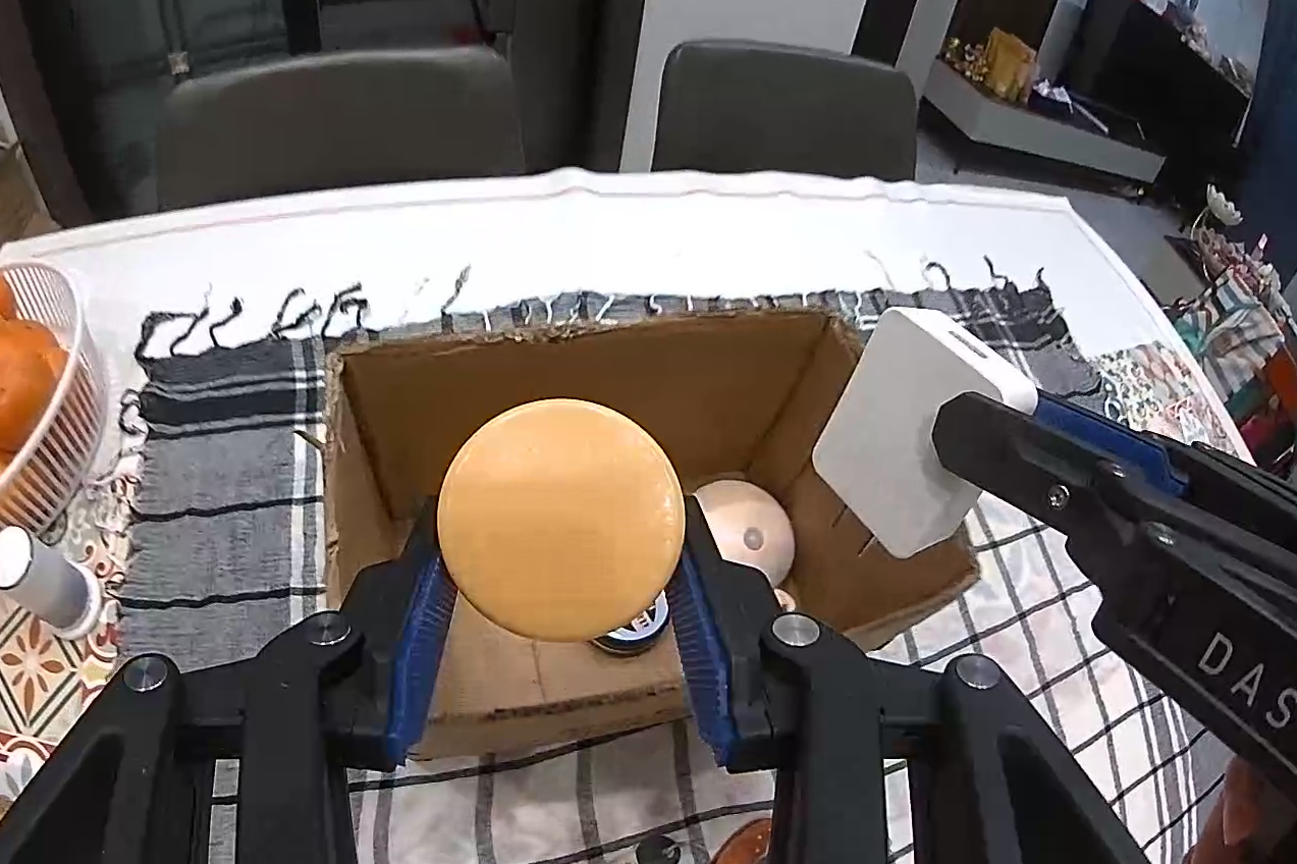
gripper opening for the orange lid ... 38 millimeters
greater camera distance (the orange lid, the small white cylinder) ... The small white cylinder
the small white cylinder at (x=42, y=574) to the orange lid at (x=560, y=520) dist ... 330 millimeters
